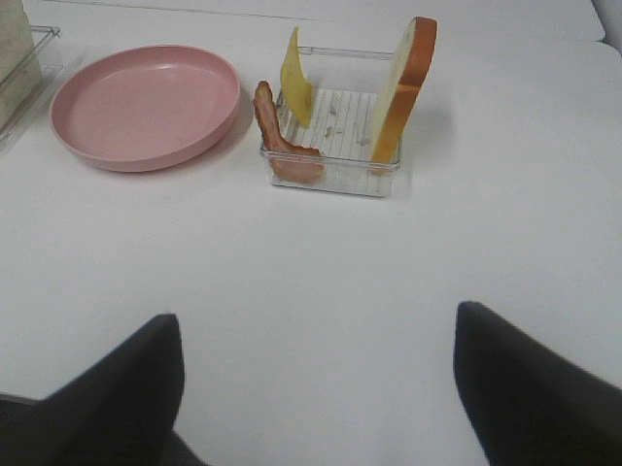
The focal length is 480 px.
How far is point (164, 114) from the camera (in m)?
0.556
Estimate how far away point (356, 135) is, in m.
0.540
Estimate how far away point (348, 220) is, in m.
0.459
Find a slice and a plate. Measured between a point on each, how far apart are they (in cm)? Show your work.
Slice: at (411, 62), depth ~ 41.1 cm
Plate: at (143, 109), depth ~ 56.1 cm
Difference in the image plane ~ 27.7 cm
Depth difference = 56.1 - 41.1 = 15.0 cm
Distance = sqrt(difference in the image plane**2 + depth difference**2) = sqrt(27.7**2 + 15.0**2) = 31.5 cm
